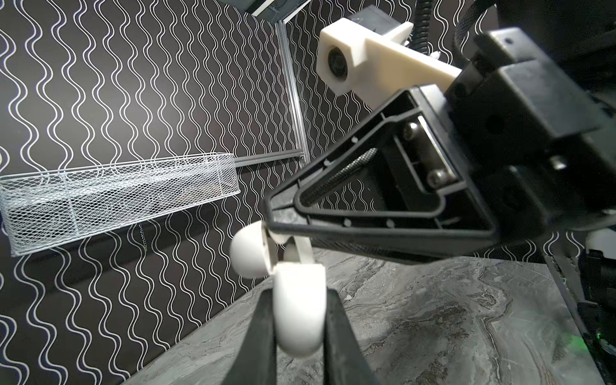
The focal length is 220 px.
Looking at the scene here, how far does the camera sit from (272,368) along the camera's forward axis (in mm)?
73

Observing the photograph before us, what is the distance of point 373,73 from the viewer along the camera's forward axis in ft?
0.423

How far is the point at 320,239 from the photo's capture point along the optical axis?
0.286 ft

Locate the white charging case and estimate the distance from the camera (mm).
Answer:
(298, 320), 70 mm

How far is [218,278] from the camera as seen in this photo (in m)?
0.668

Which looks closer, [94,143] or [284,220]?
[284,220]

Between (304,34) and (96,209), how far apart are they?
2.987 feet

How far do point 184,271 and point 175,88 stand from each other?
49.4cm

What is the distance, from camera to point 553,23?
4.13 inches

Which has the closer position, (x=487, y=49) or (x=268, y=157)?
(x=487, y=49)

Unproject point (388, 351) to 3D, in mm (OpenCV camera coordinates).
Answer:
(158, 295, 395)

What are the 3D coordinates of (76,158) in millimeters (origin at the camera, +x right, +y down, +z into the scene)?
(-488, -43, 462)

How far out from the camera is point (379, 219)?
0.265ft

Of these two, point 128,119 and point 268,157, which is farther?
point 268,157

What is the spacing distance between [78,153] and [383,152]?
64.1 centimetres

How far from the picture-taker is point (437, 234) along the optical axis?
0.074 metres

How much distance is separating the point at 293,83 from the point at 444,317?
937mm

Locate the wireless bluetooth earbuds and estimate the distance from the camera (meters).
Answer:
(301, 250), 0.088 meters

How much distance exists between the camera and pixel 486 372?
33.0 cm
